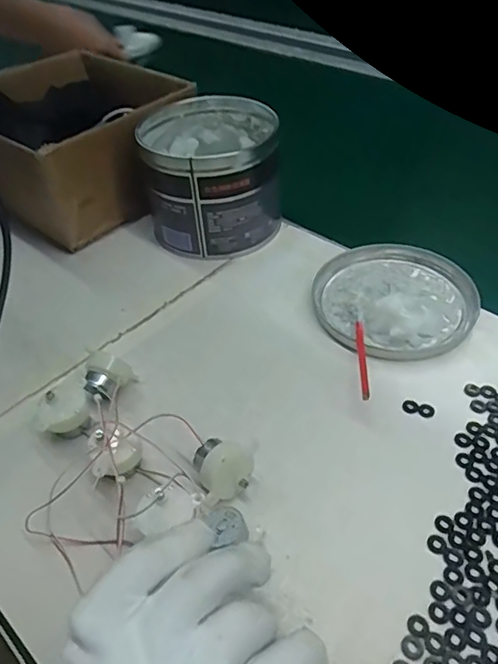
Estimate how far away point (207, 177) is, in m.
0.457
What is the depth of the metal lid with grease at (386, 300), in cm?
44.0
